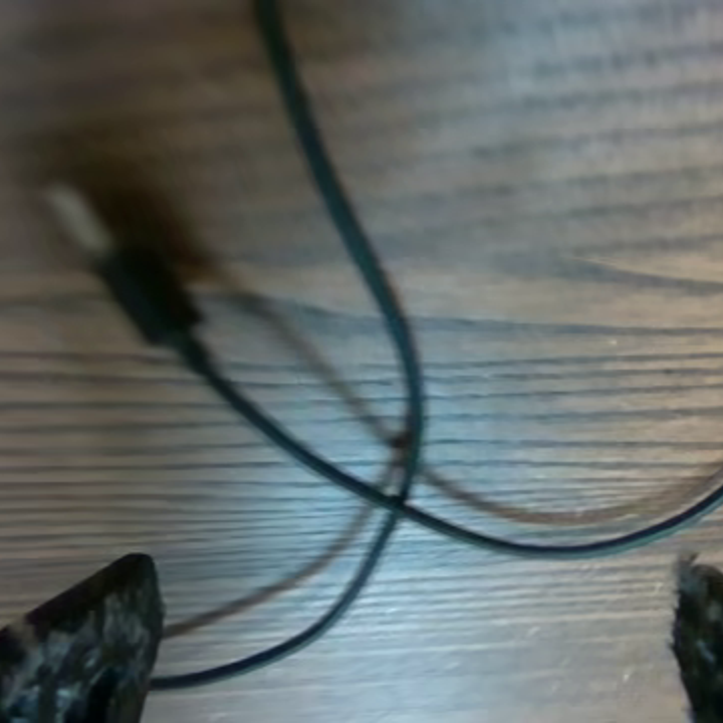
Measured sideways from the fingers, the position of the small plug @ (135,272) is 0.055 m left.
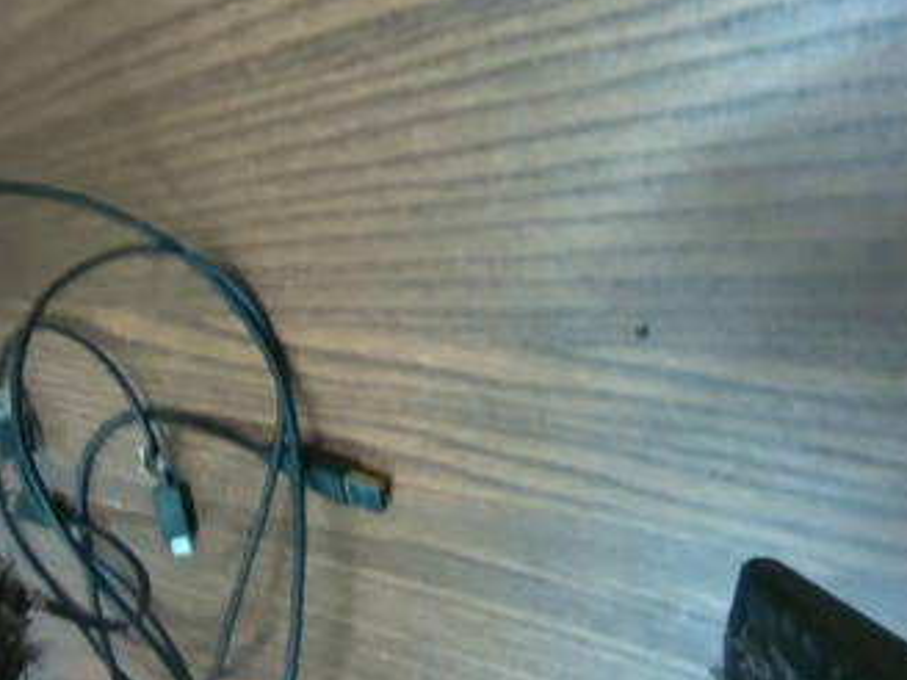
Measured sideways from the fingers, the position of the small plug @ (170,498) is 0.084 m left.
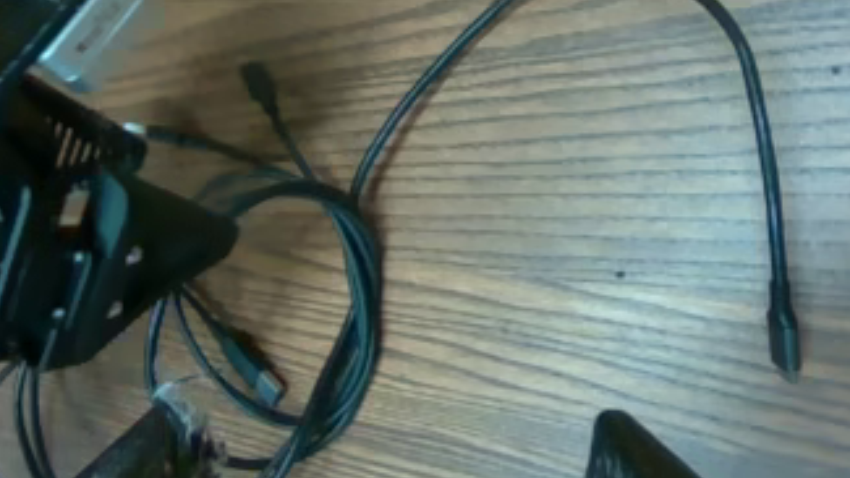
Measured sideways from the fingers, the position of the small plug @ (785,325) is 0.135 m right.
